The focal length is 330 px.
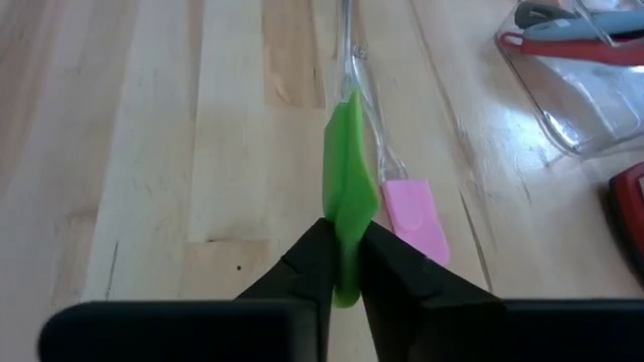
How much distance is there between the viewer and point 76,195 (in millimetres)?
175

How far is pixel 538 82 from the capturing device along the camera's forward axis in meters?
0.297

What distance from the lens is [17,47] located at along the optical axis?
0.676 feet

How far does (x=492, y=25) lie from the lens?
32.3 cm

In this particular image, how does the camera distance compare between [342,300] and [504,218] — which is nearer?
[342,300]

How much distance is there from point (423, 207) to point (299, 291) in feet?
0.537

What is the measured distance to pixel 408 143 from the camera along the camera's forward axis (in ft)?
0.777

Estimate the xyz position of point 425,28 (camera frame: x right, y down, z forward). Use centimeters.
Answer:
(9.6, -13.9, 29.9)

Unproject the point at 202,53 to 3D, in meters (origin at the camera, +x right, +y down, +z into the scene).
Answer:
(-0.085, -0.090, 0.234)

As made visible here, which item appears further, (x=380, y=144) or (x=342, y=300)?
(x=380, y=144)

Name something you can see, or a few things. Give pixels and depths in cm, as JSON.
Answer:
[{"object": "pink spatula", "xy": [415, 215], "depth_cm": 20.5}]

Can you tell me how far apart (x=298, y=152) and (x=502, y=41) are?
0.236m

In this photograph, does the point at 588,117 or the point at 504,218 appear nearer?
the point at 504,218

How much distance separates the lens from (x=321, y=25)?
272mm

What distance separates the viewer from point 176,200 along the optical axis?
18.5 centimetres

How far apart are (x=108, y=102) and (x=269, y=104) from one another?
0.328 feet

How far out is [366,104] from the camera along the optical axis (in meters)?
0.245

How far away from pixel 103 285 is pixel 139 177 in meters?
0.059
